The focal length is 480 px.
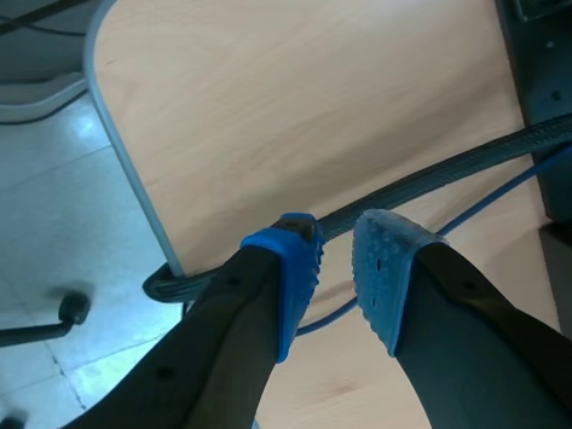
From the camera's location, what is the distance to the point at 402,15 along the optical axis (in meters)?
0.272

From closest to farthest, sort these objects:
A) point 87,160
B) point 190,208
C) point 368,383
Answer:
point 190,208 < point 368,383 < point 87,160

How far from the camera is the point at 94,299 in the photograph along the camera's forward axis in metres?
1.085

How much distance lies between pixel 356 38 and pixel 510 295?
0.650 ft

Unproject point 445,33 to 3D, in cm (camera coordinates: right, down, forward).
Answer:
(9.3, -10.6, 27.5)

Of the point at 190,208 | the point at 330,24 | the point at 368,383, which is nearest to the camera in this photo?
the point at 330,24

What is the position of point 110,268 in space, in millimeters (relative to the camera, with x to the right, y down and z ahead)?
(-392, 122, 1069)

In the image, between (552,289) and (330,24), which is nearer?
(330,24)

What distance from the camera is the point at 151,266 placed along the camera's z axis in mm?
1068

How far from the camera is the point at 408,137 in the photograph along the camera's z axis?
29.0cm

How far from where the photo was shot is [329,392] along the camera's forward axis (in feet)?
1.106

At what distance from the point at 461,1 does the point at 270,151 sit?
0.141 m

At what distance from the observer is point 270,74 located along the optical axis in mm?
278

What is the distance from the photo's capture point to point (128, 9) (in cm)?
26.7

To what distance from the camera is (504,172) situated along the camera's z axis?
0.294 metres

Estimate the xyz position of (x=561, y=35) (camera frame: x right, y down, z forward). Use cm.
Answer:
(15.8, -10.3, 26.7)

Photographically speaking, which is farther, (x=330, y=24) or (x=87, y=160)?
(x=87, y=160)

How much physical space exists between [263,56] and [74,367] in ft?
3.553

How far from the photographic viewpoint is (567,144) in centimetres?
28.3

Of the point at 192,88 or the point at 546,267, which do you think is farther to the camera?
the point at 546,267

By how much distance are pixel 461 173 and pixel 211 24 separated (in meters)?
0.165

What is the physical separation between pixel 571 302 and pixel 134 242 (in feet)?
3.008
